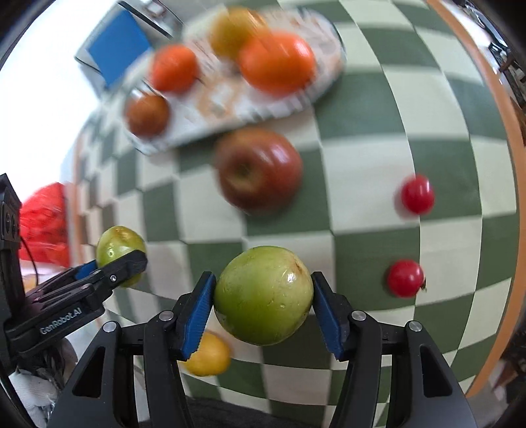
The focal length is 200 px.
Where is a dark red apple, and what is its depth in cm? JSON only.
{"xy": [260, 168], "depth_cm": 12.4}
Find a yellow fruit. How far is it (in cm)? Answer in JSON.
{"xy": [210, 360], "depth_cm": 17.4}
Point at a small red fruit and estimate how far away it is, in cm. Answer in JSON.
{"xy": [406, 278], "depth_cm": 12.2}
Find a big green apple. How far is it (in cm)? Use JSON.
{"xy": [263, 291], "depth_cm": 9.1}
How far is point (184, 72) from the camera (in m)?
0.163
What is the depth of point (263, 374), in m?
0.200
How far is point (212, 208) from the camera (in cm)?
20.5
